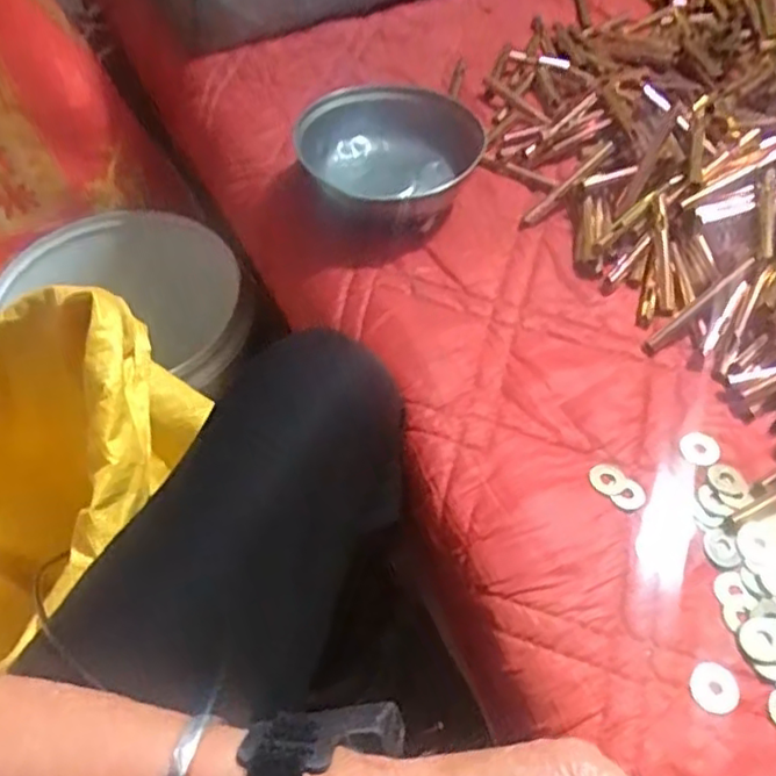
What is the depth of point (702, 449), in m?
0.447
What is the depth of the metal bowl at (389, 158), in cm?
57.6
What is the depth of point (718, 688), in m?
0.365
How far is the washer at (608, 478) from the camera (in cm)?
44.0
